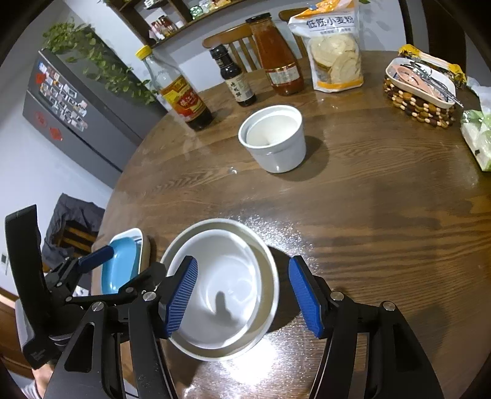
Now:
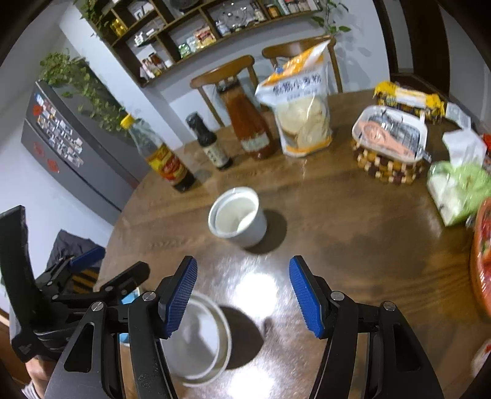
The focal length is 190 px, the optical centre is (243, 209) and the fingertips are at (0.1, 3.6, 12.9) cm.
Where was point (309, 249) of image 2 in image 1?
[352, 176]
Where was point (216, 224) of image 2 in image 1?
[247, 139]
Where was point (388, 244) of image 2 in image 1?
[426, 181]
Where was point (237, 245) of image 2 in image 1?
[270, 172]
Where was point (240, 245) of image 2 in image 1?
[274, 170]
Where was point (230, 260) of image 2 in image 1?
[260, 191]
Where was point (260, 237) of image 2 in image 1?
[299, 161]
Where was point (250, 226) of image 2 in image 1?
[291, 141]
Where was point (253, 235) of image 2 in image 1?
[292, 155]
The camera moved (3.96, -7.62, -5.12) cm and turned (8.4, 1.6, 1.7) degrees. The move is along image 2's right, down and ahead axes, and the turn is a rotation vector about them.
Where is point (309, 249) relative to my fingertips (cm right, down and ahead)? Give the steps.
Same point in image 1: (352, 176)
Lens distortion: too large to triangulate
Depth ~ 26.7 cm
Right of the camera ~ 9.8 cm
Down from the camera ~ 5.9 cm
From the fingertips = (right, down, depth) - fingertips = (9.8, 5.9, 26.7) - (0.1, 3.6, 12.9) = (9.7, 2.3, 13.8) cm
Between the fingers? no
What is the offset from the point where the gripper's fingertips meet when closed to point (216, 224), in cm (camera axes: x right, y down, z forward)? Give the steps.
Same point in image 1: (247, 139)
Lens distortion: small
With the camera's turn undone = (247, 139) rotated by (-8.4, -1.6, -1.7) degrees = (240, 169)
Shift in y = 169 - 224 = -55 px
Pixels from centre = 169 - 209 = -40 px
Depth = (focal length * move down - pixels from centre * move ahead) / shift = (190 * (-7.62) - (-40) * (-5.12)) / (-55) = (-1447.8 - 204.8) / (-55) = -1652.6 / (-55) = 30.0 cm
Right of the camera = (x - centre x) * depth / focal length = (216 - 243) * 30.0 / 190 = -4.3 cm
Down from the camera = (y - centre y) * depth / focal length = (224 - 209) * 30.0 / 190 = 2.4 cm
From the fingertips = (right, down, depth) - fingertips = (-4.3, 2.4, 30.0) - (0.1, 3.6, 12.9) = (-4.4, -1.2, 17.1) cm
Between the fingers? no
